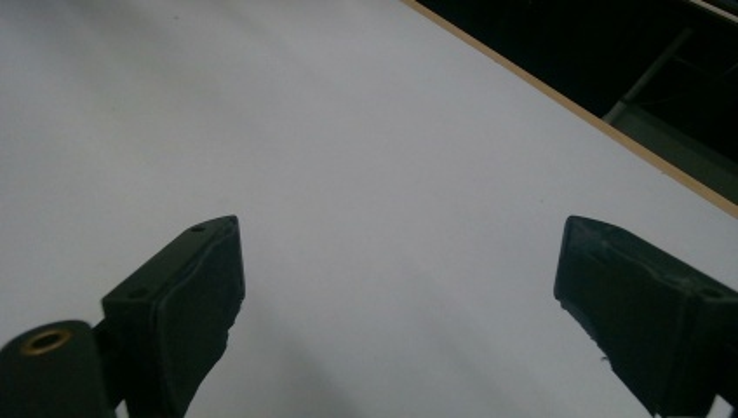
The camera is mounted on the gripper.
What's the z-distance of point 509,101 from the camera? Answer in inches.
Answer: around 14.1 inches
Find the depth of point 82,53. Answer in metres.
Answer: around 0.220 metres
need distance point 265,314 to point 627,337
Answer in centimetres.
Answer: around 11.6 centimetres
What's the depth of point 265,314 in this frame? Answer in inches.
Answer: around 5.7 inches
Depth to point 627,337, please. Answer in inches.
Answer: around 2.8 inches
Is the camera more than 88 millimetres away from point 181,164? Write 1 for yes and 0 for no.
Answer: 1
